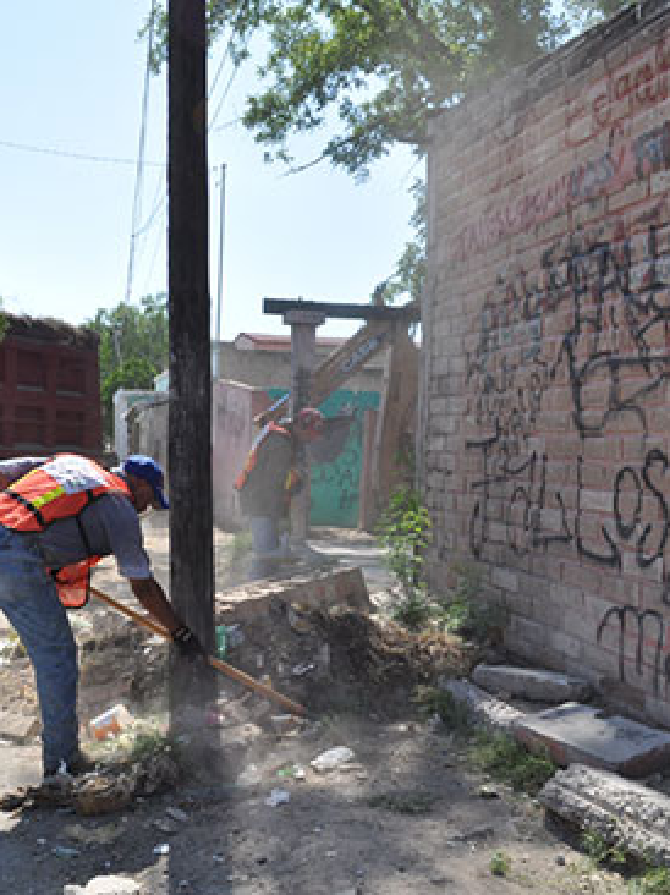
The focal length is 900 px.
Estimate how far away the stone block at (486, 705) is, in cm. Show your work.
Edges: (440, 686), (512, 725)
Actual size ≈ 37.2 cm
Apparent size = √((512 − 440)² + (725 − 686)²) = 82 px
Distance from the camera = focal length × actual size ÷ apparent size = 900 × 37.2 ÷ 82 = 408.3 cm
